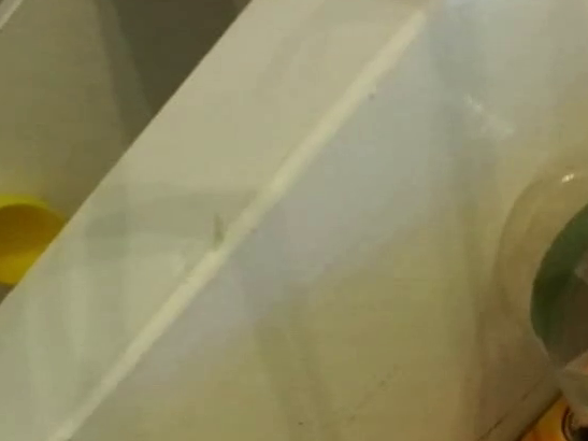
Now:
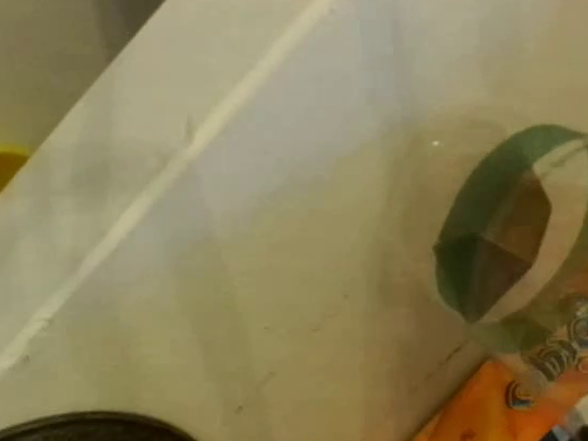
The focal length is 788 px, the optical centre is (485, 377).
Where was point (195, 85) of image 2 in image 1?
[220, 178]
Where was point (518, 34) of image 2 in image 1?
[565, 103]
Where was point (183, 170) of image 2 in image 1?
[210, 274]
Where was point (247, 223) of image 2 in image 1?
[279, 321]
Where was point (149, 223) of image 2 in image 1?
[175, 331]
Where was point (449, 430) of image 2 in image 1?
out of view
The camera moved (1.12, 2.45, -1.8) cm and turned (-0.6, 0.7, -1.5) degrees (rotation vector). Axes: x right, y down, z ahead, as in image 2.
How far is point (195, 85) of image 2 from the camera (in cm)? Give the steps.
Same point in image 1: (220, 178)
Lens distortion: small
Without the rotation = (220, 178) rotated by (0.6, -0.7, 1.5) degrees = (214, 161)
Parallax in y = 161 − 85 = 76 px
Pixels from centre = 161 − 377 = -216 px
Depth = (focal length × move down − pixels from centre × move ahead) ÷ parallax = (788 × 2.45 − (-216) × (-1.8)) ÷ 76 = (1930.6 − 388.8) ÷ 76 = 1541.8 ÷ 76 = 20.3 cm
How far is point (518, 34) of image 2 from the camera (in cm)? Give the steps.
Same point in image 1: (565, 103)
Lens distortion: small
Without the rotation = (565, 103) rotated by (0.6, -0.7, 1.5) degrees = (563, 96)
Parallax in y = 96 − 34 = 62 px
Pixels from centre = 96 − 377 = -281 px
Depth = (focal length × move down − pixels from centre × move ahead) ÷ parallax = (788 × 2.45 − (-281) × (-1.8)) ÷ 62 = (1930.6 − 505.8) ÷ 62 = 1424.8 ÷ 62 = 23.0 cm
